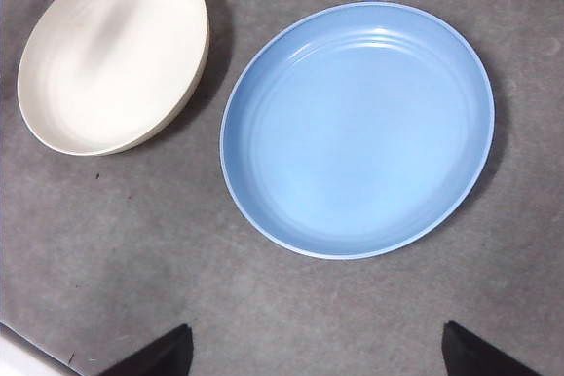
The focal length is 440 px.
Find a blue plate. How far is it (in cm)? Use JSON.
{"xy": [357, 126], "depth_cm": 34.0}
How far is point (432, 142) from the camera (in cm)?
32.0
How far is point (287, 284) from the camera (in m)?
0.330
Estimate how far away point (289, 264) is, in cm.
33.4
